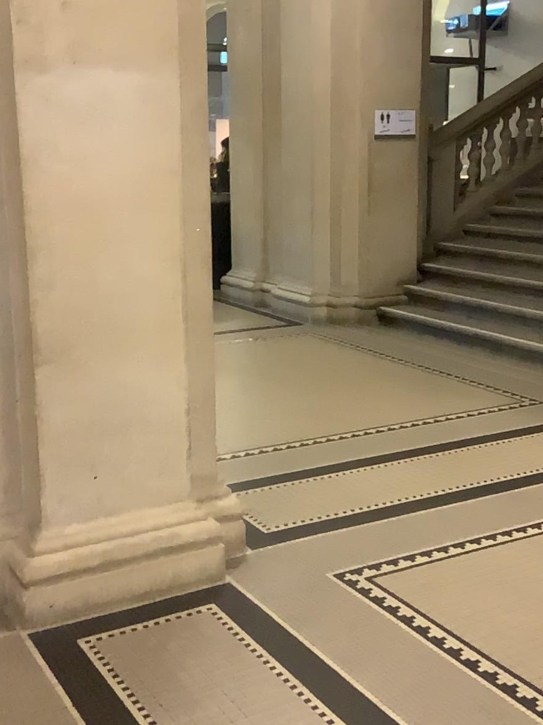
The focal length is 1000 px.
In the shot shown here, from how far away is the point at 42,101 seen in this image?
3048mm

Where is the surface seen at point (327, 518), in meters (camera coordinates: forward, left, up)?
(4.09, -0.23, -0.63)

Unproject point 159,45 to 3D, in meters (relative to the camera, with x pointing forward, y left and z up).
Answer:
(3.21, 0.36, 1.02)

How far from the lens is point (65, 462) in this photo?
3.31m

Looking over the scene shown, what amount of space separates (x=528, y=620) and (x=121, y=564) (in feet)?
4.42

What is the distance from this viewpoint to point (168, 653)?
9.95ft

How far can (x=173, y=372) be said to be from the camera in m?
3.43

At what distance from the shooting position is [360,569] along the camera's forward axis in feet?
11.8

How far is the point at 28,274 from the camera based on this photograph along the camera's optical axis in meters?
3.13

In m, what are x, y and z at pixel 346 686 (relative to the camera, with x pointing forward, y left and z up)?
(2.83, -0.21, -0.91)

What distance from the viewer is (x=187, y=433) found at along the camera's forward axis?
3578 millimetres

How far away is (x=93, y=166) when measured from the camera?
125 inches

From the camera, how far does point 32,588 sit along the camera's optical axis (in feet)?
10.7

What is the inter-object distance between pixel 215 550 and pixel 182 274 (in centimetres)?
99

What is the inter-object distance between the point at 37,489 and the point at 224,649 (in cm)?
79
